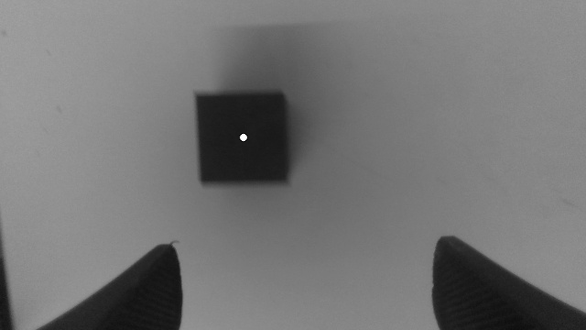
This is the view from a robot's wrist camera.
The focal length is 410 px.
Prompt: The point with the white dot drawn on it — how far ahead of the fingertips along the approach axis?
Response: 11.6 cm

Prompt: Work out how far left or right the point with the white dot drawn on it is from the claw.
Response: left: 3.2 cm

